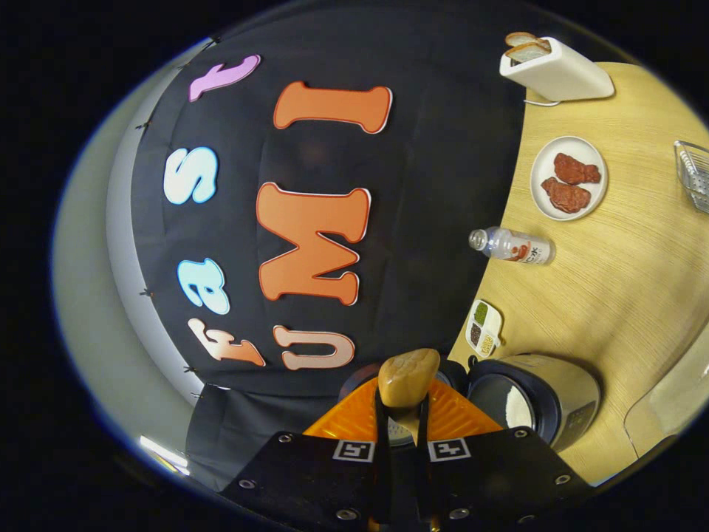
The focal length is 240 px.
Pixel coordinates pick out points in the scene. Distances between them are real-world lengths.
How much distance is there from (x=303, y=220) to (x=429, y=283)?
41.2 centimetres

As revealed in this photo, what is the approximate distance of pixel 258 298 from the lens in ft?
2.35

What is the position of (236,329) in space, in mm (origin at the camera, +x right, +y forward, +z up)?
(-455, 788, -262)

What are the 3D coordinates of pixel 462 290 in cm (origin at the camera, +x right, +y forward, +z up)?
(34.0, 69.2, -8.7)

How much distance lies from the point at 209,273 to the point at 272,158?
1.468 feet

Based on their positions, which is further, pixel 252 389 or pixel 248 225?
pixel 252 389

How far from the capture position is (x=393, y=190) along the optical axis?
1.791 ft

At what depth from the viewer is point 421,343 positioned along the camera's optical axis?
0.81 meters

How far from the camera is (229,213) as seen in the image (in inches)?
22.79

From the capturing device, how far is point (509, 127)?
43.0 cm

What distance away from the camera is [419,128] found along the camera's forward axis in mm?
465

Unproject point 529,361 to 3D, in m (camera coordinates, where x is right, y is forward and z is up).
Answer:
(0.270, 0.272, -0.176)

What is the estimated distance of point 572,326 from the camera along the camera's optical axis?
0.901ft

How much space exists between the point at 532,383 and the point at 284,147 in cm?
70.2

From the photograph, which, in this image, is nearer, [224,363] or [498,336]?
[498,336]

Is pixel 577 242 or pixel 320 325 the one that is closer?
pixel 577 242

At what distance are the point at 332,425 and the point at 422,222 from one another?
0.58 meters

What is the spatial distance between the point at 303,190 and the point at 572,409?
687 millimetres

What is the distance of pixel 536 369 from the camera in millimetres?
228

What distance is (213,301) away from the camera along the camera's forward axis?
0.73 meters

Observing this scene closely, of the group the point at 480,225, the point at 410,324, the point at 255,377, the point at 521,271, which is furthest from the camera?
the point at 255,377

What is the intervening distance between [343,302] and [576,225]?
2.105 feet

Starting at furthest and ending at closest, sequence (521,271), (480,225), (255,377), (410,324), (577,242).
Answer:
(255,377)
(410,324)
(480,225)
(521,271)
(577,242)
